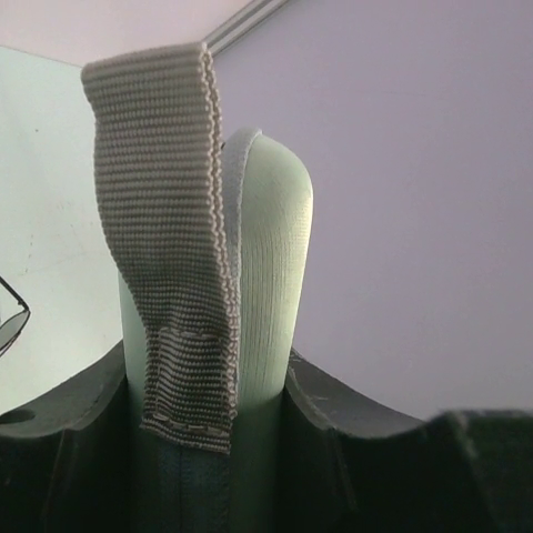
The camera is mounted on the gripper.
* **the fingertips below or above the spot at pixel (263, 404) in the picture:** above
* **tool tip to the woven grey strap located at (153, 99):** 4 inches
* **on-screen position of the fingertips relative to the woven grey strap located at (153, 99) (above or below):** below
